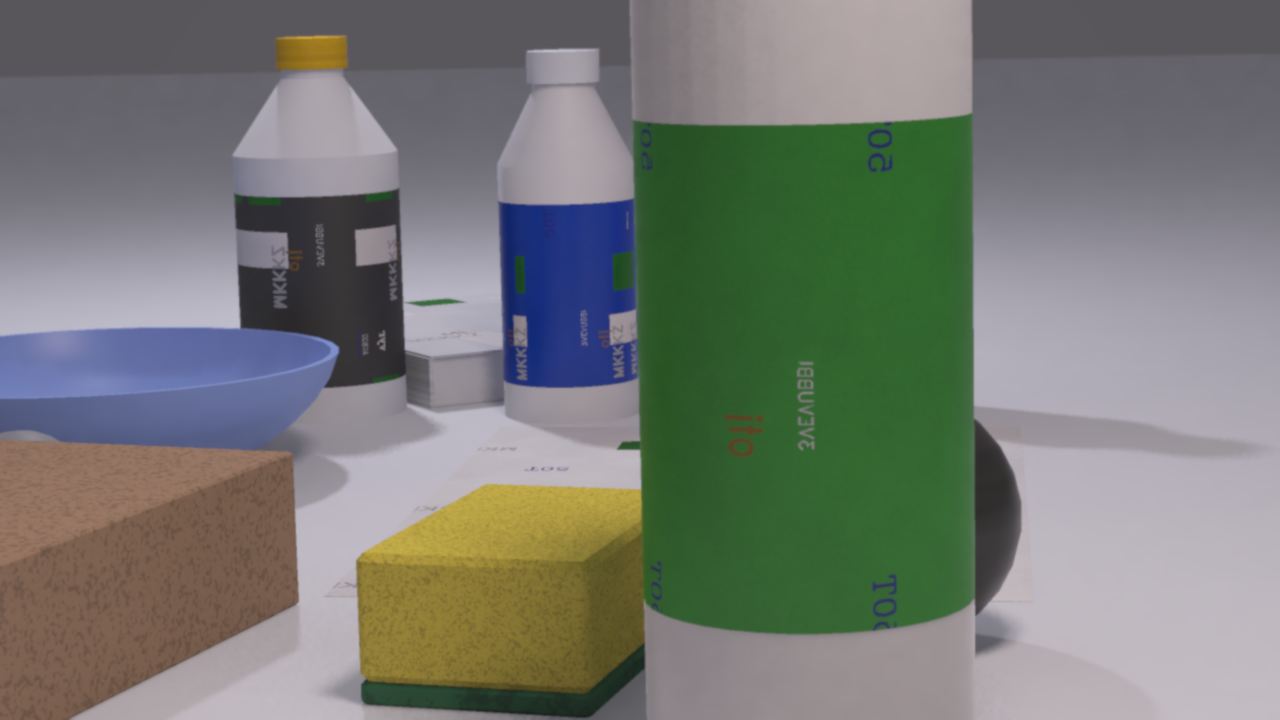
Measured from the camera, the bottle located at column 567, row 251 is 108 cm away.
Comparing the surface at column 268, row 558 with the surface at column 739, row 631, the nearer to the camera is the surface at column 739, row 631.
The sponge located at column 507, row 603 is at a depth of 66 cm.
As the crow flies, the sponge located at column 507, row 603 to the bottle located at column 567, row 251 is 44 cm.
